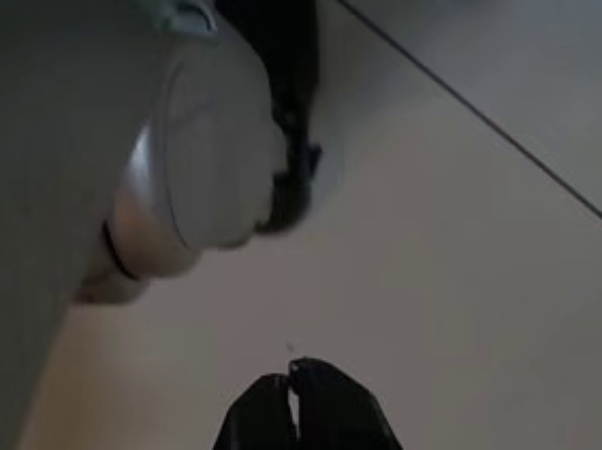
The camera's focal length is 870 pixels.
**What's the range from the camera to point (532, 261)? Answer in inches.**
around 24.4 in

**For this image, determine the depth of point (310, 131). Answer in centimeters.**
around 58.6 cm

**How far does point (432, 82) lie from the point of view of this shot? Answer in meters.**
around 0.584 m

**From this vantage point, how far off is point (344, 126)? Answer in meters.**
around 0.587 m

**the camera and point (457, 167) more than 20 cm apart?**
yes

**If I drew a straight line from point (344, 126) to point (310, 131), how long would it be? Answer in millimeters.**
around 23 mm

